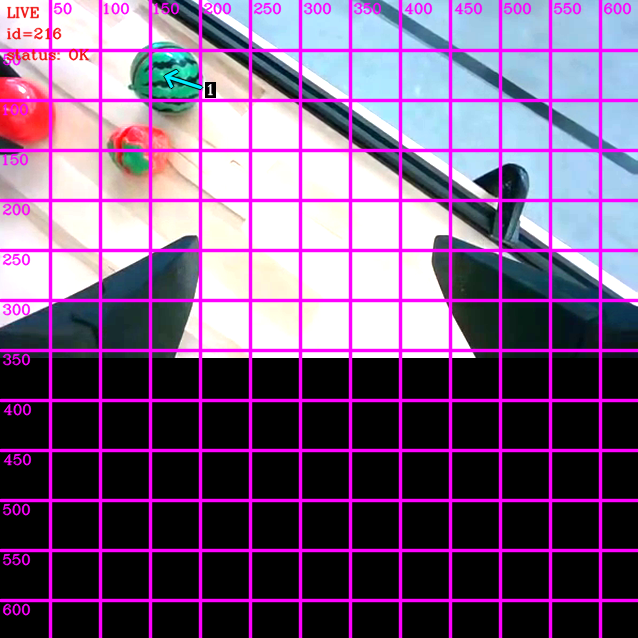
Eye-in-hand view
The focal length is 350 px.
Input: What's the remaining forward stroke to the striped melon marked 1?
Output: 8.5 inches.
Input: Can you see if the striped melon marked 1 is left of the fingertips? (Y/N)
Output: Y.
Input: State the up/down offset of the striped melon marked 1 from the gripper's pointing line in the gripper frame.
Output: Up 1.7 inches.
